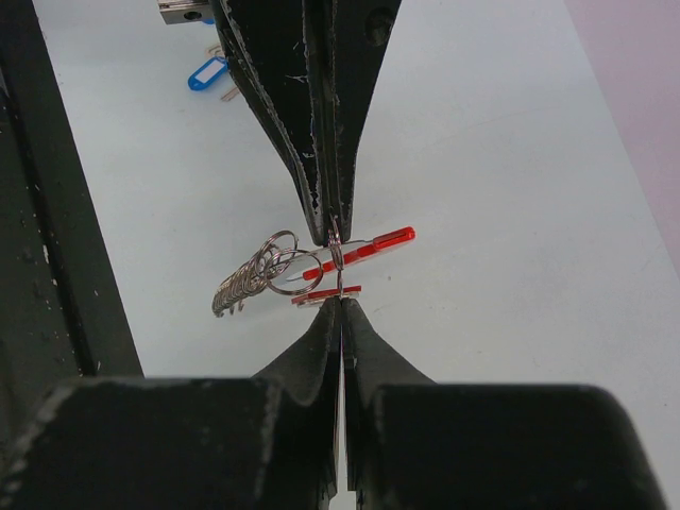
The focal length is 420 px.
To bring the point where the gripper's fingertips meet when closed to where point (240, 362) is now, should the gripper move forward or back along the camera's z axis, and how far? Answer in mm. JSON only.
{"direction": "forward", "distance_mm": 225}

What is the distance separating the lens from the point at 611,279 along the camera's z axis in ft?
1.774

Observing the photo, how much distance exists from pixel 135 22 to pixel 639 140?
0.659 meters

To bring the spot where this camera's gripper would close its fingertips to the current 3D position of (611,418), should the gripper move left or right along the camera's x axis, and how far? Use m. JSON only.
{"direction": "right", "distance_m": 0.022}

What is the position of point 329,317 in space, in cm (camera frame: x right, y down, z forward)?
(-0.4, 1.7, 12.0)

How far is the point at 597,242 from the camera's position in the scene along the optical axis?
54.6 centimetres

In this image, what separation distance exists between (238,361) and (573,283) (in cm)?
41.4

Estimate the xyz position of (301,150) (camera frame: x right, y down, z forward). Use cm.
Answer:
(-1.3, -3.2, 12.6)

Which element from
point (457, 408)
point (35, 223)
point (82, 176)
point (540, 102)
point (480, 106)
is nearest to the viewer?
point (457, 408)

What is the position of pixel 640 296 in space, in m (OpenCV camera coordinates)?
(0.396, 0.053, 0.551)

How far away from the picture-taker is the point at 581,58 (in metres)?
0.611

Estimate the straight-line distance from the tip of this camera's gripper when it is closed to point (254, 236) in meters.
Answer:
0.267

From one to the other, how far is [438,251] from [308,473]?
420 millimetres

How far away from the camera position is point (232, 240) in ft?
1.287

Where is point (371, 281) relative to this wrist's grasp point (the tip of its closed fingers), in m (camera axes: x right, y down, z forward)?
(0.029, 0.007, 0.281)

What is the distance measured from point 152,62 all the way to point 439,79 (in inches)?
12.90

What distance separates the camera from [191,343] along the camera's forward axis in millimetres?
364

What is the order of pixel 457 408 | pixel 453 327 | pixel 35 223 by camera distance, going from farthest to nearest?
pixel 453 327
pixel 35 223
pixel 457 408

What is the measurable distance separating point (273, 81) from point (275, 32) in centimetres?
1.2

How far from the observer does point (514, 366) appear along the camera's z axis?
466mm

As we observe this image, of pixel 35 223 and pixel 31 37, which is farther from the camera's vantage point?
pixel 31 37

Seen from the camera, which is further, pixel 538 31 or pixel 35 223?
pixel 538 31

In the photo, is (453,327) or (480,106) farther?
(480,106)

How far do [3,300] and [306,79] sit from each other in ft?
1.123

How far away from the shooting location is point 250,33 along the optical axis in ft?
0.336

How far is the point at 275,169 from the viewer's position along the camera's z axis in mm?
420

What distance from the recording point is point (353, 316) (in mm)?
123
